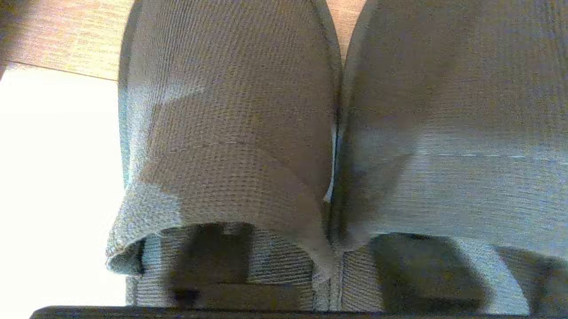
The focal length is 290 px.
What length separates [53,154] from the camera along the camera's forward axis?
0.162 meters

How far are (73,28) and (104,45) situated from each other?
0.071ft

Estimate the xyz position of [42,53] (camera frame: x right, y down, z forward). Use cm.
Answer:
(-14.0, -6.2, 16.6)

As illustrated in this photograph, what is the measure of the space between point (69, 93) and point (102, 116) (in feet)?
0.079

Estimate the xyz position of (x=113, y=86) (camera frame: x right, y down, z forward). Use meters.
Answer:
(-0.098, -0.043, 0.163)

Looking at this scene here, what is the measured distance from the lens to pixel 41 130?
162 mm

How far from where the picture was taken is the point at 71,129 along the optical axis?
16.2 cm

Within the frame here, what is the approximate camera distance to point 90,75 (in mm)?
164

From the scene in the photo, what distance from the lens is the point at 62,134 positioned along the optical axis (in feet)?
0.533

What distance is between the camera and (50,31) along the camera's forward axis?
6.53 inches

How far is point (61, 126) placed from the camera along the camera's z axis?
163 millimetres

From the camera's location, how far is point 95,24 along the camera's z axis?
6.49 inches

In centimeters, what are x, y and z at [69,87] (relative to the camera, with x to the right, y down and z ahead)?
(-12.4, -4.3, 16.4)

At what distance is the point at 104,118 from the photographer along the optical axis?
162 mm
